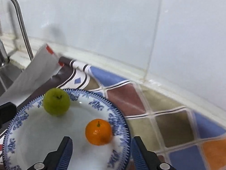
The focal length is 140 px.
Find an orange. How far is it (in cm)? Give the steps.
Position in the image: (99, 132)
Opposite edges: (85, 133), (112, 131)
Apparent size = sqrt((112 - 85)^2 + (133 - 131)^2) = 27 px
Physical size ≈ 4.0 cm
Distance from the camera = focal length * physical size / apparent size = 140 * 4.0 / 27 = 20.7 cm
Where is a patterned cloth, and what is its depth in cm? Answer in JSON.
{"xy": [201, 150], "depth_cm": 19.6}
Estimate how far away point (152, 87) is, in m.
0.239
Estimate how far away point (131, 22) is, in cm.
19.5
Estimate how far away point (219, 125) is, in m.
0.180
